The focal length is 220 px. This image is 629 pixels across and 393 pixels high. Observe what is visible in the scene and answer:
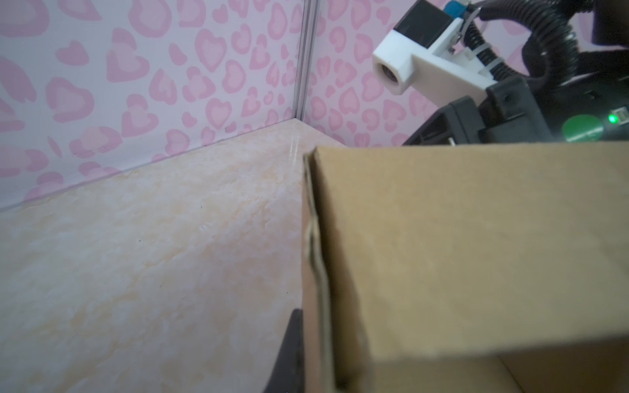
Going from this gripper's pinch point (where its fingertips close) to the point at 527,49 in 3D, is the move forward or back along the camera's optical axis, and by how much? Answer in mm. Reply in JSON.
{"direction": "forward", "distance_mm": 44}

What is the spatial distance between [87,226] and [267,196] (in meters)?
0.282

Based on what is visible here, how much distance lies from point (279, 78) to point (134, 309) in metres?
0.618

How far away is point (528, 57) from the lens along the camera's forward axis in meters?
0.138

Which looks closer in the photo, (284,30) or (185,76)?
(185,76)

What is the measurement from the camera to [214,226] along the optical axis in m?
0.377

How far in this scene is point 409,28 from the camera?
153mm

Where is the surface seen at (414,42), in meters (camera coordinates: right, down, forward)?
(0.075, -0.099, 0.151)

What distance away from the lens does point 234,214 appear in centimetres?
40.1

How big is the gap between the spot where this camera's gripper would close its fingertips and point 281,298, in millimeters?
229

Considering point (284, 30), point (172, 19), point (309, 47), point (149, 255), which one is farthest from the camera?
point (309, 47)

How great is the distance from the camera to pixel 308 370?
0.061 metres

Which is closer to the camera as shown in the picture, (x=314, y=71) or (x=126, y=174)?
(x=126, y=174)

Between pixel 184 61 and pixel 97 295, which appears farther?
pixel 184 61

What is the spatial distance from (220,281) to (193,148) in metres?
0.368

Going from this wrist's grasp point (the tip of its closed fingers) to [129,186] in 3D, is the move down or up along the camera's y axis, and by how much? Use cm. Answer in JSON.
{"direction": "up", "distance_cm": 6.7}

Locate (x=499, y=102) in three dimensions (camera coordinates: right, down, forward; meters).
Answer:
(0.093, -0.043, 0.106)

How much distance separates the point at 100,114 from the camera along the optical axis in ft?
1.290

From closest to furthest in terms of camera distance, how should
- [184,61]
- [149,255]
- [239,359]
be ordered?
[239,359] < [149,255] < [184,61]

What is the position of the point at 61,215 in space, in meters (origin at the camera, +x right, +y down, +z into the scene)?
(-0.384, 0.027, 0.345)

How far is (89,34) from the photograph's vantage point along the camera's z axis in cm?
34.0

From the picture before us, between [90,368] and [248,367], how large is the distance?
6.17 inches

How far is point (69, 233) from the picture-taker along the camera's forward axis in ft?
1.065

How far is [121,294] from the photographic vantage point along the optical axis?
0.278 m

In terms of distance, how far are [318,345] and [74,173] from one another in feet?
1.824

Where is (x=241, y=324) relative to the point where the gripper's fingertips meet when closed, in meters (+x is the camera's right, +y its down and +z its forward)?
(-0.080, 0.099, 0.180)

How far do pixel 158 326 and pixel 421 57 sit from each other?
0.360 m
